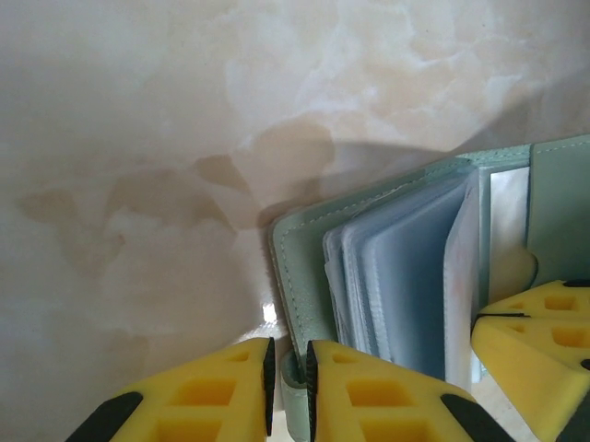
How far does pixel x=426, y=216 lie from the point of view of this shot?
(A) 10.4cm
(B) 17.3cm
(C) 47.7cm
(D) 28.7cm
A
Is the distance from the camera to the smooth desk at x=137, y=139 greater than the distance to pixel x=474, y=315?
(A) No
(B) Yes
A
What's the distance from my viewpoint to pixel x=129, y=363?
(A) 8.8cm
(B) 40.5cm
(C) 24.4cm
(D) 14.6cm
A
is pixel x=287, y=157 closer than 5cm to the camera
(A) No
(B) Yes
A
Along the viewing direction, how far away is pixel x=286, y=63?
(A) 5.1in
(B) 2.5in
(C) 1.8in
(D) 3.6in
D
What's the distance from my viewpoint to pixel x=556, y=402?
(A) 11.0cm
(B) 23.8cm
A
